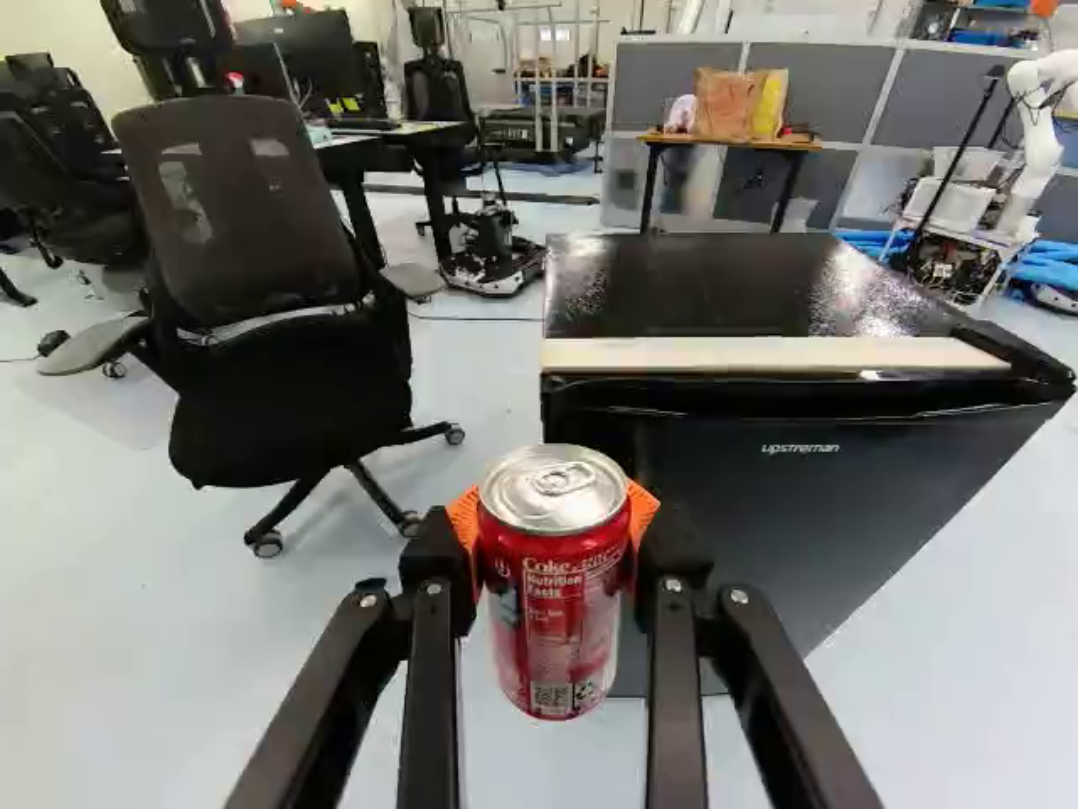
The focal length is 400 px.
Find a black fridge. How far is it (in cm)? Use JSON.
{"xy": [809, 504], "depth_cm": 41.9}
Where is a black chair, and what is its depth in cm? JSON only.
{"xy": [278, 285], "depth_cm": 91.9}
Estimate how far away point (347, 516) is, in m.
1.20
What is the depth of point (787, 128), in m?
2.55
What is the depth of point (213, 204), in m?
0.79
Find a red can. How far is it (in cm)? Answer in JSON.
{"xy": [553, 592], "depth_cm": 14.3}
